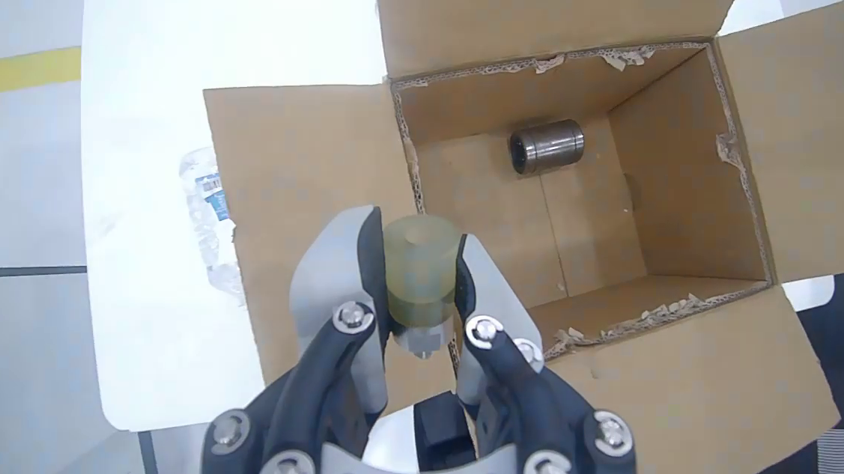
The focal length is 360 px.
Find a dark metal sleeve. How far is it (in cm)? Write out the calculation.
Position in the image: (545, 151)
Endpoints: (510, 156), (584, 138)
Apparent span = √((584 − 510)² + (156 − 138)²) = 76 px
Physical span ≈ 8.3 cm
Depth = focal length × physical span ÷ apparent span = 360 × 8.3 ÷ 76 = 39.3 cm
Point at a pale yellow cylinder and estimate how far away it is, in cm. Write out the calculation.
Position in the image: (422, 281)
Endpoints: (414, 328), (423, 215)
Apparent span = √((423 − 414)² + (328 − 215)²) = 113 px
Physical span ≈ 3.7 cm
Depth = focal length × physical span ÷ apparent span = 360 × 3.7 ÷ 113 = 11.8 cm
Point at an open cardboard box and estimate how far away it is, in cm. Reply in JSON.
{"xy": [810, 151], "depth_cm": 28.2}
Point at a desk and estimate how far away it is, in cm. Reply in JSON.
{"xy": [145, 40], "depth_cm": 38.9}
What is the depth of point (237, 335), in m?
0.387
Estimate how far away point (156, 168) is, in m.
0.383
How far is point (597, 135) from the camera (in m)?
0.457
